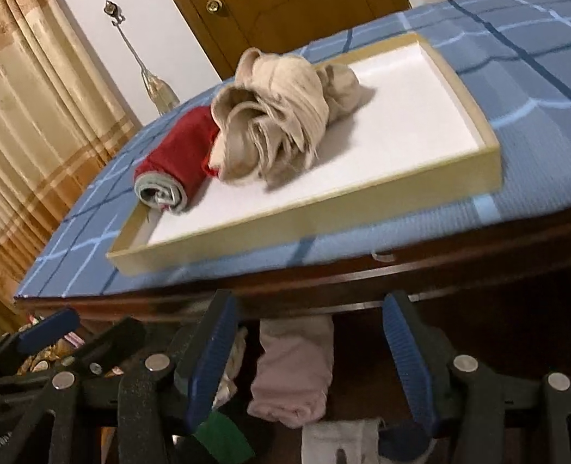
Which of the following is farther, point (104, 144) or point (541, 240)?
point (104, 144)

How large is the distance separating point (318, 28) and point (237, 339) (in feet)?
4.274

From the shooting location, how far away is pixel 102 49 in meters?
1.143

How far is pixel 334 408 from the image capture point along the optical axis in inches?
10.67

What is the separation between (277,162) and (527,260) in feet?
0.571

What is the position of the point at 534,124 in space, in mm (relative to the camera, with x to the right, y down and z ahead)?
(159, -67, 163)

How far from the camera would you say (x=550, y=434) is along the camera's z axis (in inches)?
1.75

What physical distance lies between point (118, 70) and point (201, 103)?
90.4 cm

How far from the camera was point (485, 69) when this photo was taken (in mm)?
239

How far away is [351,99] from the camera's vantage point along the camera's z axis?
276 millimetres

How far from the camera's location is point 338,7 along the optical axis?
1156 millimetres

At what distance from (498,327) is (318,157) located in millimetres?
214

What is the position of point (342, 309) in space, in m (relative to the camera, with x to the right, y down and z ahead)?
(0.032, 0.044, 0.187)

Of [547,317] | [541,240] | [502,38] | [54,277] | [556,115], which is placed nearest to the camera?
[541,240]

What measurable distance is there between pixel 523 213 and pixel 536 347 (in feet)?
0.520

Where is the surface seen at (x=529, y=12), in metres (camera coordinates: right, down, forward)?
(0.327, -0.294, 0.288)

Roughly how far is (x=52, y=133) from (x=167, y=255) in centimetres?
147.1

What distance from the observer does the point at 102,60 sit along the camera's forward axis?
3.852 ft

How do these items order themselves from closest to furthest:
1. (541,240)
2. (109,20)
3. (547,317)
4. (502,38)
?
(541,240), (547,317), (502,38), (109,20)

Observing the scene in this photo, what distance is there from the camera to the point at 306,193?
23.6 centimetres

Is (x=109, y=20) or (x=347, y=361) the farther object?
(x=109, y=20)

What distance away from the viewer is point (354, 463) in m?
0.206
